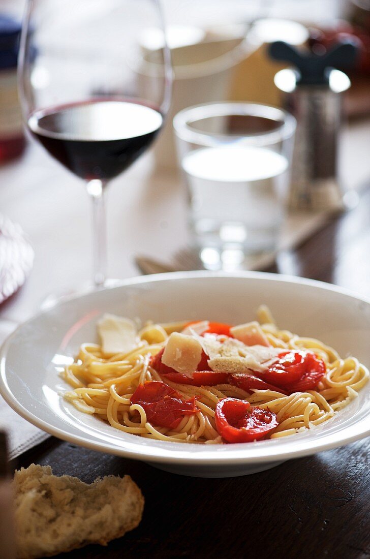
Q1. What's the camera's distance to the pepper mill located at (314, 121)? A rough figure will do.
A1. 889 millimeters

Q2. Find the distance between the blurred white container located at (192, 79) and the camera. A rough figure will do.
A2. 919 millimeters

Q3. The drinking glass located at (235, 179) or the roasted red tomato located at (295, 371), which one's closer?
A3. the roasted red tomato

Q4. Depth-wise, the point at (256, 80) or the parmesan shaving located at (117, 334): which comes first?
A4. the parmesan shaving located at (117, 334)

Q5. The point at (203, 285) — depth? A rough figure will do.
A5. 663 millimeters

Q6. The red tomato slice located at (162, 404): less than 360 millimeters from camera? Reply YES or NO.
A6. NO

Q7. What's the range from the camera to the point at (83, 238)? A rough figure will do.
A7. 843 millimeters

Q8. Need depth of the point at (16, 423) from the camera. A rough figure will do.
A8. 602 millimeters

